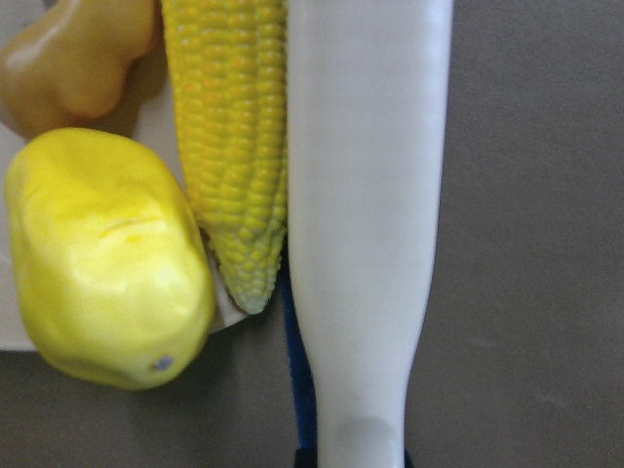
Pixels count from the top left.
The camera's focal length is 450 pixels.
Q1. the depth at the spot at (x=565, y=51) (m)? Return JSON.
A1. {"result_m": 0.153}

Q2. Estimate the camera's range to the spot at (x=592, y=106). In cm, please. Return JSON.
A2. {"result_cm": 15.4}

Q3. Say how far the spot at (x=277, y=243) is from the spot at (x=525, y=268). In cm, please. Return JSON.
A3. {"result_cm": 9.3}

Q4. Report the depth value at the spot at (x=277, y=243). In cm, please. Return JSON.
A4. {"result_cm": 14.2}

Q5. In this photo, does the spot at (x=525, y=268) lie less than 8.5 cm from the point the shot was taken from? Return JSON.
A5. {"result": false}

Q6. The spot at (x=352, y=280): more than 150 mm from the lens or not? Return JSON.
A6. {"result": false}

